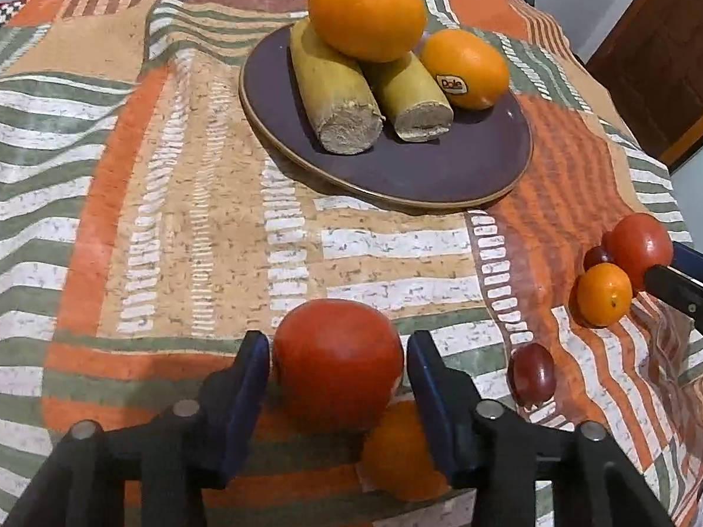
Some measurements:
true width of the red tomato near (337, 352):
39 mm.
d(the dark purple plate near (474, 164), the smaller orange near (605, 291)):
105 mm.
